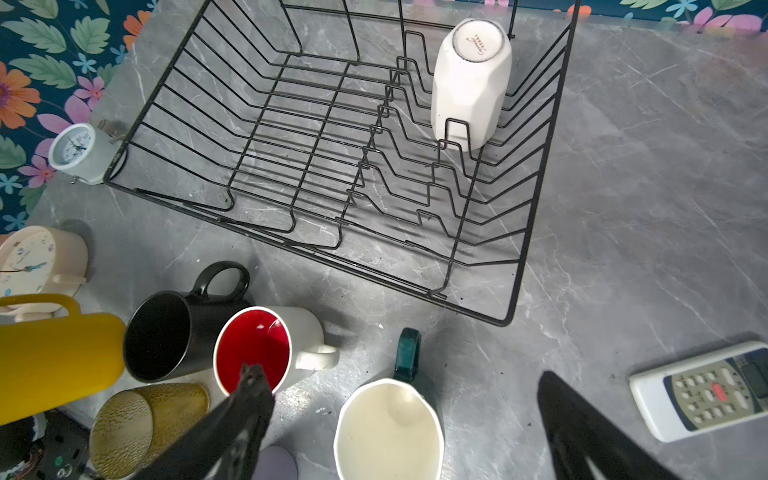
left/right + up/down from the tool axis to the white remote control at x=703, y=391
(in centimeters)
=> 28.7 right, then 15.5 down
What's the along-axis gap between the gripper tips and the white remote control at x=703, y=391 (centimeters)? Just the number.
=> 9.9
